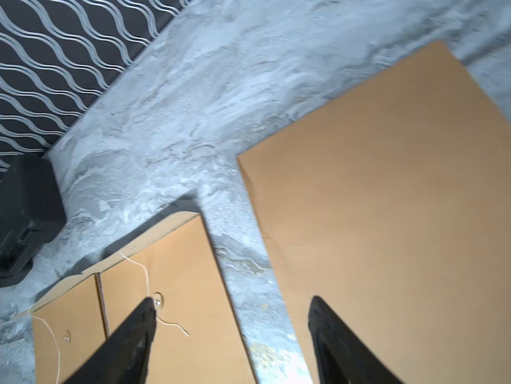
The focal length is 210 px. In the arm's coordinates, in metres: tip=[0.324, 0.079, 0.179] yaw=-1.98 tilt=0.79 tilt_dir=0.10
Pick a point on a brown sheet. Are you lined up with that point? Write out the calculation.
Brown sheet: at (399, 189)
Spot straight below the gripper: (299, 265)
Gap right in the picture ≈ 0.100 m
Gap up in the picture ≈ 0.073 m
Picture right, in the arm's axes = (cos(yaw), sin(yaw)) = (cos(-1.98), sin(-1.98)) = (-0.398, -0.917)
Picture up, in the arm's axes = (-sin(yaw), cos(yaw)) = (0.917, -0.398)
Move = gap right × picture right + gap up × picture up = 0.100 × (-0.398, -0.917) + 0.073 × (0.917, -0.398) = (0.027, -0.121) m
Target = tip + move = (0.324, 0.079) + (0.027, -0.121) = (0.351, -0.042) m
Distance to move = √(0.027² + (-0.121)²) = 0.124 m
Lined up (within 0.02 m)? 0.124 ≥ 0.02, so no
